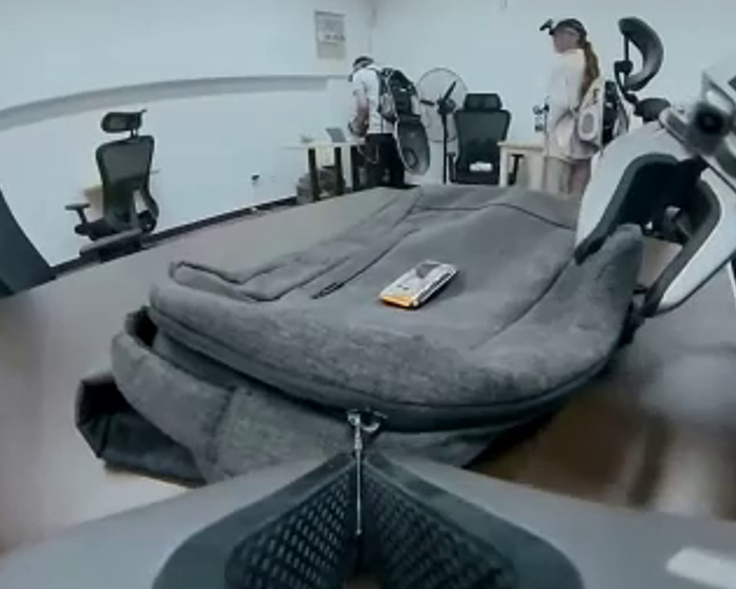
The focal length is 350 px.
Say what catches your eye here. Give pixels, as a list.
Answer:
- bag [407,312]

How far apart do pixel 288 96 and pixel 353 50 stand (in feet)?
3.514

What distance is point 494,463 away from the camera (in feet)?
0.608

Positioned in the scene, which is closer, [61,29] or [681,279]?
[681,279]

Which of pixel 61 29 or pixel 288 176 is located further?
pixel 288 176

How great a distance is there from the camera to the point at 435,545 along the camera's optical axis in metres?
0.074

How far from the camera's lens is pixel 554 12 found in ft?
7.742

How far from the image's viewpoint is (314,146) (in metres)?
2.859

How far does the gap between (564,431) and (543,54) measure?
3.530m

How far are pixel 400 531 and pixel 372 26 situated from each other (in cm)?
483.0

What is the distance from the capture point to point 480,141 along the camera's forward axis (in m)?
3.037

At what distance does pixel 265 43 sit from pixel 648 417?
3909 millimetres

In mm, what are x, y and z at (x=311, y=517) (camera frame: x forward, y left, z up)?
(84, 14, -59)

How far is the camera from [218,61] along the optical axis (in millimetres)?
2698

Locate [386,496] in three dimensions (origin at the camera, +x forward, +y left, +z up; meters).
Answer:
(0.092, -0.006, -0.057)

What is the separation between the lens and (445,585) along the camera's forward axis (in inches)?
2.81

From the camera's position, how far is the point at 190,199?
3055 millimetres
